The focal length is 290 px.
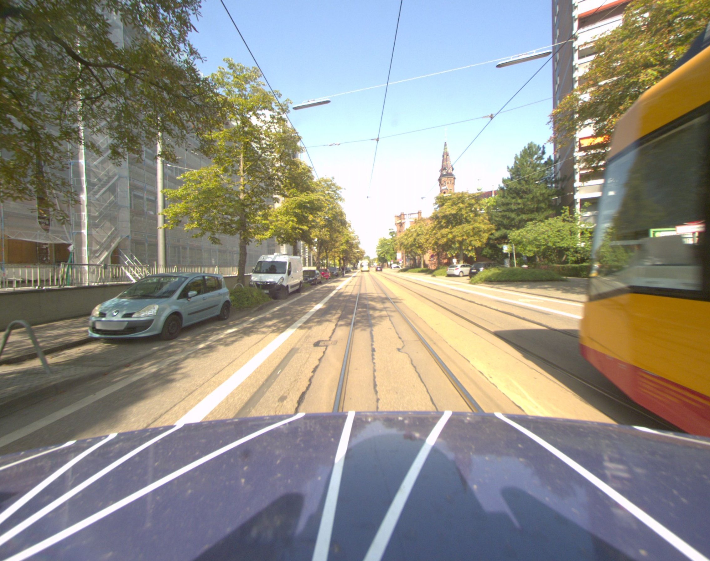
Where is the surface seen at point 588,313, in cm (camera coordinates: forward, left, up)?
(899, -727, -101)

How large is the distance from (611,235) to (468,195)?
13864 millimetres

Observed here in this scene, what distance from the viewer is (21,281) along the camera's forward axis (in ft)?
49.0

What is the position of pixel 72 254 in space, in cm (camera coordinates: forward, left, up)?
(1606, 1615, 149)

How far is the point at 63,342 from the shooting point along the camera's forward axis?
22.0 feet

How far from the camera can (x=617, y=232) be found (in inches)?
1032

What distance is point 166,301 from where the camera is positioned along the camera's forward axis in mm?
6873

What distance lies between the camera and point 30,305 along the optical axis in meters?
7.82

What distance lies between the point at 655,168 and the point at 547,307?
23.1 feet

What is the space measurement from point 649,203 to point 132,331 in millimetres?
31188

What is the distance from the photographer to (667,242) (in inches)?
652

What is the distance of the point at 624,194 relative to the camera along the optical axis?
25.0 metres

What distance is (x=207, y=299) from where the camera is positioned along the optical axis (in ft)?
27.2

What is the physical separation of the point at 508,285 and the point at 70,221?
1045 inches

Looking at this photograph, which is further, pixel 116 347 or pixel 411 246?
pixel 411 246

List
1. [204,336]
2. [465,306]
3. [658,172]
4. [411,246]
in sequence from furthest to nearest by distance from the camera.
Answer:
[411,246] → [658,172] → [465,306] → [204,336]

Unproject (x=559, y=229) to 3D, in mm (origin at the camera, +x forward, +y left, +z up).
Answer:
(23546, -16878, 4183)

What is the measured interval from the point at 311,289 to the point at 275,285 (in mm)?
7510

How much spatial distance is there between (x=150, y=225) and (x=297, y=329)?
77.8 ft

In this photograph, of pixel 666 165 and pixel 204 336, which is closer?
pixel 204 336

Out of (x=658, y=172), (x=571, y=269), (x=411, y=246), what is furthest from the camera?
(x=411, y=246)

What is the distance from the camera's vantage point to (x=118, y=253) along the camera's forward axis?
1905 cm
